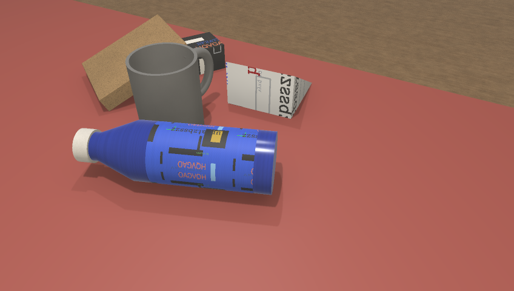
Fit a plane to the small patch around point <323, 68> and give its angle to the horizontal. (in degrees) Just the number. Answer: 0
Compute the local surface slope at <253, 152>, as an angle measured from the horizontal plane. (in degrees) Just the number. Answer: 33
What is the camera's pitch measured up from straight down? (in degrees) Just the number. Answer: 50
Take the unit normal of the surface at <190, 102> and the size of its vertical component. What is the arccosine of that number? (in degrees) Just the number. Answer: 90
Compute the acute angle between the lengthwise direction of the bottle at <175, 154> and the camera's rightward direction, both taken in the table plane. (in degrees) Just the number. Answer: 7
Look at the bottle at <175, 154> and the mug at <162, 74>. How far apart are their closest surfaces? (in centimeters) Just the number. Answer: 1.0
